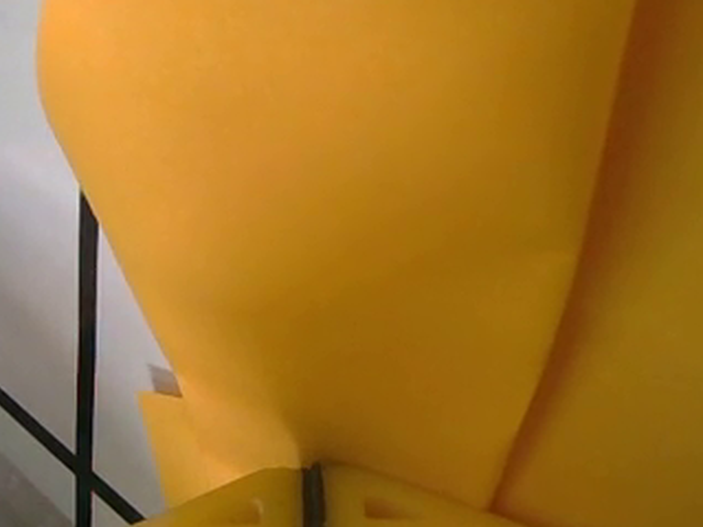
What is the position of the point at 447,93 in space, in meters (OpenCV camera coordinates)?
(0.007, -0.013, 0.065)

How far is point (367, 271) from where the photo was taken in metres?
0.076

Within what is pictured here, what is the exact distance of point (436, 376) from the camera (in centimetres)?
7.8

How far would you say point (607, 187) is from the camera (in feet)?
0.206

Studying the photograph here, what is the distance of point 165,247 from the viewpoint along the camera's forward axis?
8.9 cm

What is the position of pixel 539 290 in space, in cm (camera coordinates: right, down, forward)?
(1.5, 0.2, 6.9)

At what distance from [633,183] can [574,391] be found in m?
0.019

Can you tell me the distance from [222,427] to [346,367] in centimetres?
2.3

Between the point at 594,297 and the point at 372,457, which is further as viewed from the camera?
the point at 372,457

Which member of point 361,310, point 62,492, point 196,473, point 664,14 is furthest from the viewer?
point 62,492

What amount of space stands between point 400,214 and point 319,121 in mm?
10

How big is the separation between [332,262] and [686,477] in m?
0.033

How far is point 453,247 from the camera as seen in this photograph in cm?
7.1

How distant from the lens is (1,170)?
0.391ft

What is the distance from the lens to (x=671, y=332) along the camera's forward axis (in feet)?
0.213

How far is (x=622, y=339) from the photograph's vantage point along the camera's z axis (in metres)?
0.067

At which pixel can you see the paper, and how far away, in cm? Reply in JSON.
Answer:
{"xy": [367, 49], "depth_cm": 6.7}

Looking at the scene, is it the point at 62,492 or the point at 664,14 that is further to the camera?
the point at 62,492
